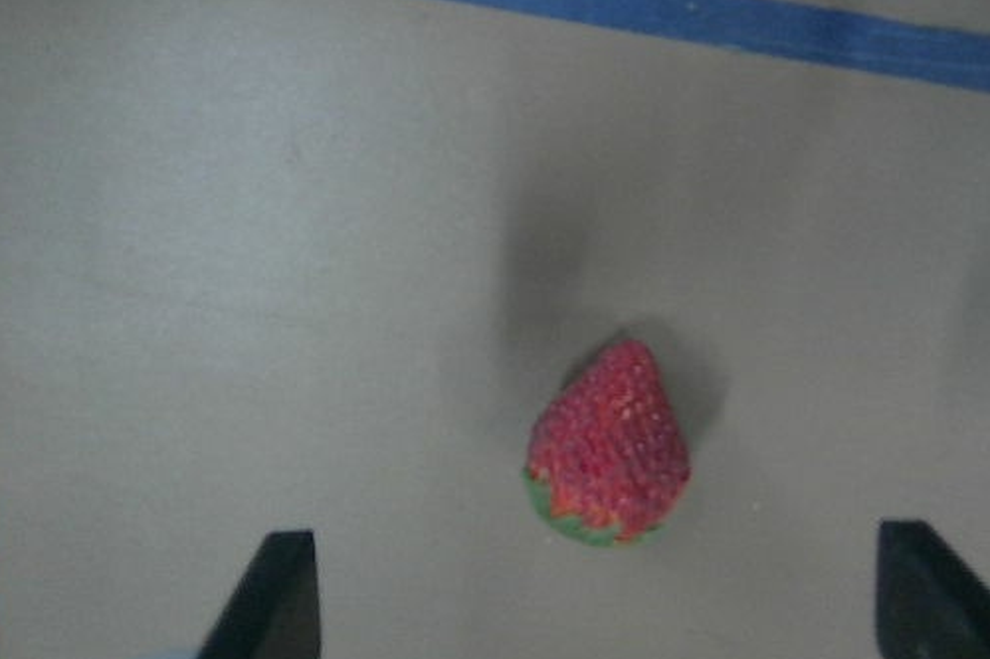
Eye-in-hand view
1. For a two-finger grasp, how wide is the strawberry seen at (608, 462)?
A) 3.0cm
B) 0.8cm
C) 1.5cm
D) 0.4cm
A)
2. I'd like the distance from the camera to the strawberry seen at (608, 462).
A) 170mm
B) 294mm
A)
